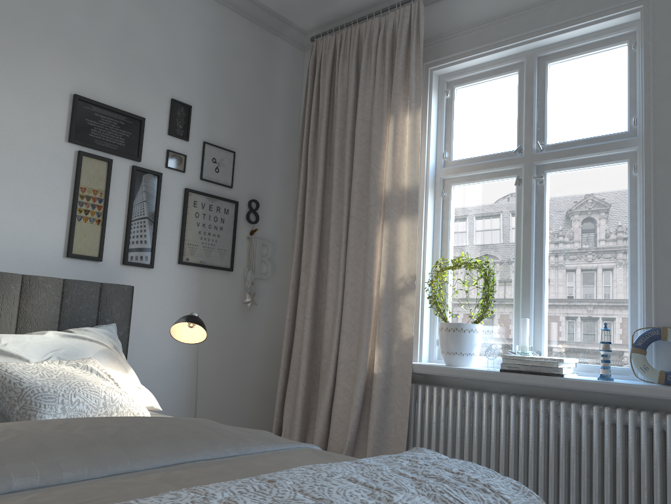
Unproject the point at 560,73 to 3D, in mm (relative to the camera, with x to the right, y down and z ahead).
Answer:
(1110, -930, 2866)

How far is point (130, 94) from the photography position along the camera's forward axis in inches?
116

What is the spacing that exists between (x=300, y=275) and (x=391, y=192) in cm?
74

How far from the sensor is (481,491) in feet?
3.90

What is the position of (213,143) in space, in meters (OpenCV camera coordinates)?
(-0.70, -0.68, 3.33)

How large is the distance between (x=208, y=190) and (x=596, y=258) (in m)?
2.05

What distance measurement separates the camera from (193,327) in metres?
2.51

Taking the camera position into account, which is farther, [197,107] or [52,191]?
[197,107]

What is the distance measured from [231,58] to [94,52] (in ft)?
2.85

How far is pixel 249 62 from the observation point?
3556 mm

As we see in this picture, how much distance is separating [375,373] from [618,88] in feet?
5.76

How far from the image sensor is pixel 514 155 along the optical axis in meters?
2.95

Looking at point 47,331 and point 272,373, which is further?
point 272,373

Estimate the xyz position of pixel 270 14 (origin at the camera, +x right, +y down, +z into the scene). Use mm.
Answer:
(-398, -1525, 3580)

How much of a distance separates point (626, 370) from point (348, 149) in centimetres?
176

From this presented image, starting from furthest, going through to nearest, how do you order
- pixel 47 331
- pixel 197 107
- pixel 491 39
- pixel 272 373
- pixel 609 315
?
1. pixel 272 373
2. pixel 197 107
3. pixel 491 39
4. pixel 609 315
5. pixel 47 331

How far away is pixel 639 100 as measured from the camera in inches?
101

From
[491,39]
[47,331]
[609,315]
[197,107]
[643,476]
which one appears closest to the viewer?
[643,476]

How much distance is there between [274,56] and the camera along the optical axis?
3.71 meters

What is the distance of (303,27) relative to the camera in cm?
376

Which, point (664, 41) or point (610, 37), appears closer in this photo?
point (664, 41)

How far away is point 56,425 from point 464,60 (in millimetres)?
2615

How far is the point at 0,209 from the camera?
2463 mm
